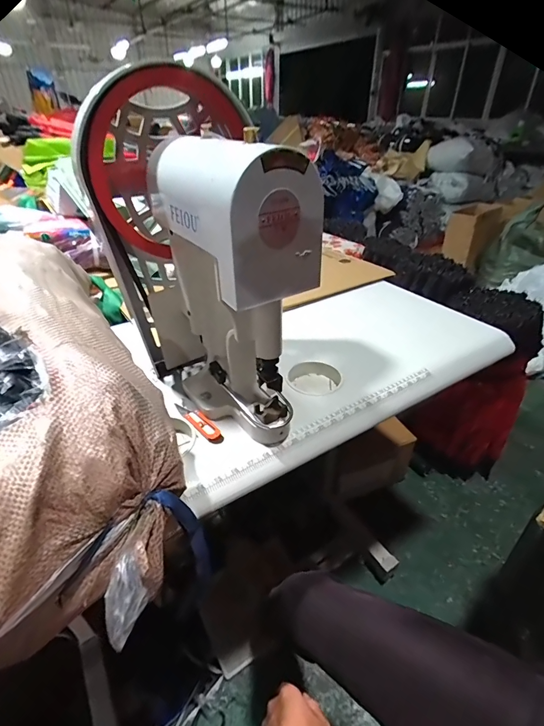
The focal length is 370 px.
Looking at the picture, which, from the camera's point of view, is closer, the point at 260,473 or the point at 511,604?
the point at 260,473

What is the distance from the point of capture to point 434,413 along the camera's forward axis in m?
1.231

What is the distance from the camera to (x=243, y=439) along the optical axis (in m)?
0.552

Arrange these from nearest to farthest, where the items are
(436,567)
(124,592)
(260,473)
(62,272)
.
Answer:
(124,592) → (260,473) → (62,272) → (436,567)

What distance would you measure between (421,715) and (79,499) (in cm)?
46.9

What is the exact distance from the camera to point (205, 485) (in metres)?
0.491

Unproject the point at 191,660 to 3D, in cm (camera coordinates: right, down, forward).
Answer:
(-19.1, 70.9, 88.2)

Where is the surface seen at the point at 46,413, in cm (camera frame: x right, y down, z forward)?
(-20.3, 4.6, 33.3)

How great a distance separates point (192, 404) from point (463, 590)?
0.960 metres

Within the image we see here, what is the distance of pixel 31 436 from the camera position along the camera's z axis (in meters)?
0.317

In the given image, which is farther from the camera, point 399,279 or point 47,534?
point 399,279

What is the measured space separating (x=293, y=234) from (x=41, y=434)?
30.5 centimetres

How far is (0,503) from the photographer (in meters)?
0.281

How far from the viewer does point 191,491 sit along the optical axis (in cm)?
48.4

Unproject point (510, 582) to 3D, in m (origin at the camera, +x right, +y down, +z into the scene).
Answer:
(0.627, 0.579, 0.974)

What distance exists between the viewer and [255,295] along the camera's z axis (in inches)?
15.48

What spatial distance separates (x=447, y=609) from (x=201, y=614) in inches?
25.70

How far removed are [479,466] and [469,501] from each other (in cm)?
13.4

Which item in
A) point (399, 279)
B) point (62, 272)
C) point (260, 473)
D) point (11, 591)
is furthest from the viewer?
point (399, 279)

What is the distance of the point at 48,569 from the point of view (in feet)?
0.972

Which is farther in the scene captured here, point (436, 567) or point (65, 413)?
point (436, 567)

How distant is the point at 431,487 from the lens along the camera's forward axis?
131.0 centimetres

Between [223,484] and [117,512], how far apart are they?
0.595ft
